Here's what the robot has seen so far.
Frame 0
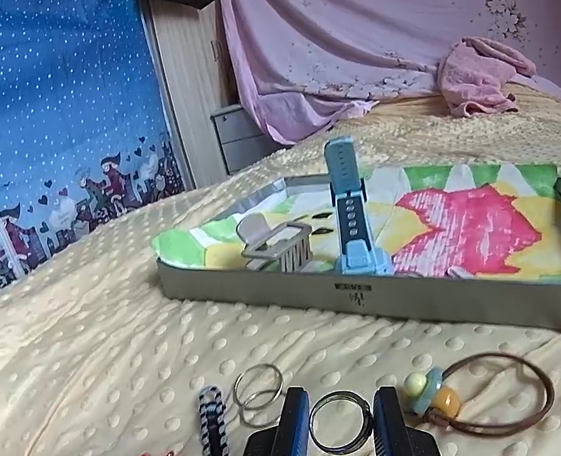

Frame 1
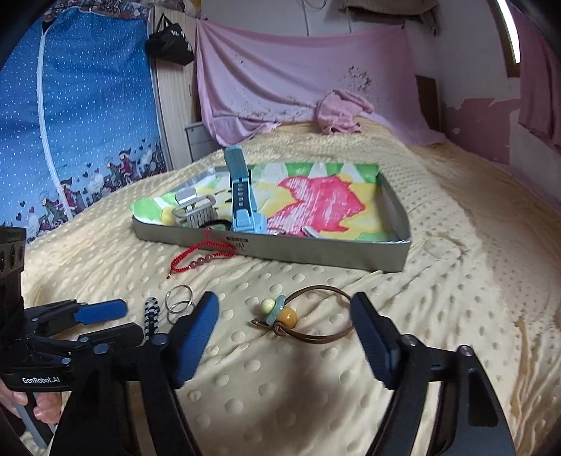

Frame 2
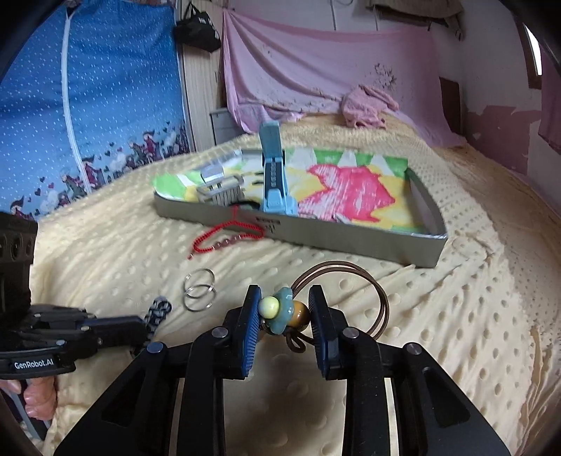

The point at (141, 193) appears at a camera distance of 32.5 centimeters.
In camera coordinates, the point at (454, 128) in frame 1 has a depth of 108.6 centimeters.
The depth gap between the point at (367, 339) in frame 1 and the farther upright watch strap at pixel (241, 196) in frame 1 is 15.1 centimeters.
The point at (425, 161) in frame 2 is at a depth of 45.7 centimeters.
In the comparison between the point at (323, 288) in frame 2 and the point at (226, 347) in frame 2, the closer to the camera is the point at (226, 347) in frame 2.
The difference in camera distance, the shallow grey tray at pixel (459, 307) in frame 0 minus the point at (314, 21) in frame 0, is -132.0 centimeters.
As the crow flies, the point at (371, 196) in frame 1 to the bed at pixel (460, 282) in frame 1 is 21.1 centimeters.
